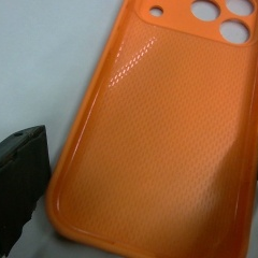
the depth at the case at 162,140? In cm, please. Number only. 10.3
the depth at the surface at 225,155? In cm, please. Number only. 10.2
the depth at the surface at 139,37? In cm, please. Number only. 12.1
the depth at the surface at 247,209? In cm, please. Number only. 9.2
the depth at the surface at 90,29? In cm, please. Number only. 12.5
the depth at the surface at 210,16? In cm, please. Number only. 12.8
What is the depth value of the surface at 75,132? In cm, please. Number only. 10.2
